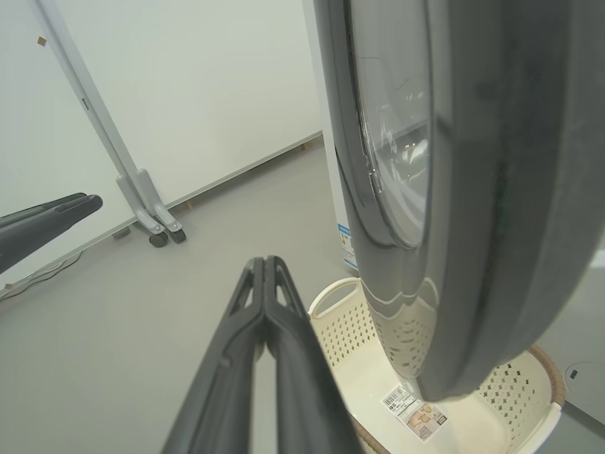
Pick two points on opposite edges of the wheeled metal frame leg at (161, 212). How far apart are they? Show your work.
Actual size ≈ 28.9 cm
Opposite edges: (136, 173), (180, 241)
Apparent size = √((180 − 136)² + (241 − 173)²) = 81 px
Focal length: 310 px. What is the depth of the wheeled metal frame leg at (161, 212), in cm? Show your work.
Depth = focal length × actual size ÷ apparent size = 310 × 28.9 ÷ 81 = 110.6 cm
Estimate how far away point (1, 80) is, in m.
0.832
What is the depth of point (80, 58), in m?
0.894
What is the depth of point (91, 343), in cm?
79.9
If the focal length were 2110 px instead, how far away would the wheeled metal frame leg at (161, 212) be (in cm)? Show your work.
Depth = focal length × actual size ÷ apparent size = 2110 × 28.9 ÷ 81 = 752.8 cm
